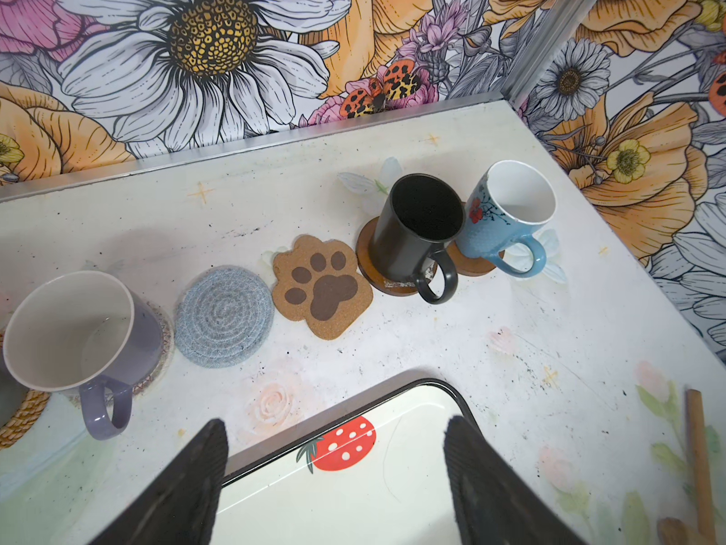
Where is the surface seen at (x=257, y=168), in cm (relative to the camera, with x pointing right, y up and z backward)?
(-15.3, 14.1, -42.7)

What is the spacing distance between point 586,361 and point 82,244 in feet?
2.06

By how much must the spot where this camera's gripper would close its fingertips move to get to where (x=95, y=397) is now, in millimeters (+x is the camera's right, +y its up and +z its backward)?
(-191, -39, -120)

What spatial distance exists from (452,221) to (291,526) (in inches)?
12.50

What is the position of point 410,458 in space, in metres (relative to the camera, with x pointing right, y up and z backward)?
(0.046, -0.174, -0.319)

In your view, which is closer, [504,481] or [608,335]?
[504,481]

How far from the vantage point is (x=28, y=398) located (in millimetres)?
263

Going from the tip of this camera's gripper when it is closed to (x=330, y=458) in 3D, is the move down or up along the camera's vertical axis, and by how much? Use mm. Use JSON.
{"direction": "down", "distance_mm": 122}

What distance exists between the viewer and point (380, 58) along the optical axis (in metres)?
0.46

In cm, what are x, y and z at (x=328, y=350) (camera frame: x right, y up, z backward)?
(-4.1, -8.2, -34.7)

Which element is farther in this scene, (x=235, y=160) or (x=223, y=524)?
(x=235, y=160)

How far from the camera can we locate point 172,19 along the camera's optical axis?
301 millimetres

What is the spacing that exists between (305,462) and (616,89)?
68.6 cm

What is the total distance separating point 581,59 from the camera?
21.72 inches

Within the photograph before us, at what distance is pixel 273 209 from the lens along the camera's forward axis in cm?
40.5

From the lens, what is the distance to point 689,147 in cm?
47.4

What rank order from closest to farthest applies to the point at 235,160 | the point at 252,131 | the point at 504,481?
1. the point at 504,481
2. the point at 235,160
3. the point at 252,131

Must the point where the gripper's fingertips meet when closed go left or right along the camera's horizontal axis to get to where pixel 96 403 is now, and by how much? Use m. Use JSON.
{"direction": "left", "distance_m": 0.190}

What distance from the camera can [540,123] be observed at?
2.119 ft

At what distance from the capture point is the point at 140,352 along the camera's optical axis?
0.812 ft

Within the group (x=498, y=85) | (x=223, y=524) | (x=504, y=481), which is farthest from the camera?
(x=498, y=85)

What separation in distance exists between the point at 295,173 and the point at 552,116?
1.723ft

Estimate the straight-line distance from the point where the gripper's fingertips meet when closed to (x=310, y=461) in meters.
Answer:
0.24

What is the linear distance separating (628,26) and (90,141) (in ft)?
2.58

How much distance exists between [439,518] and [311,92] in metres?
0.52

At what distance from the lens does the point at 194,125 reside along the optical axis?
409mm

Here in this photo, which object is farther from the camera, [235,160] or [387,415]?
[235,160]
